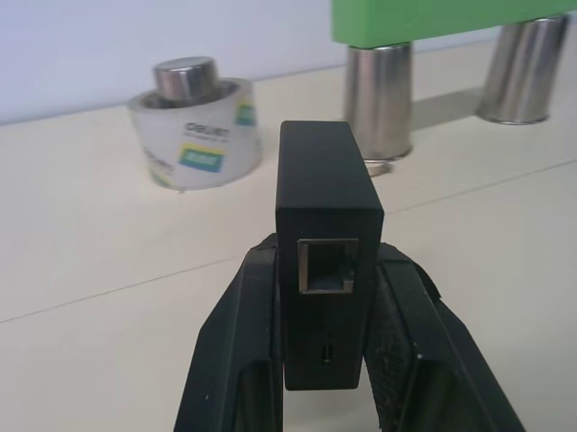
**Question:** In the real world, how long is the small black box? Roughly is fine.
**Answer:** approximately 0.07m

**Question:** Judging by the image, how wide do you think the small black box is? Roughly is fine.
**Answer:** approximately 0.02m

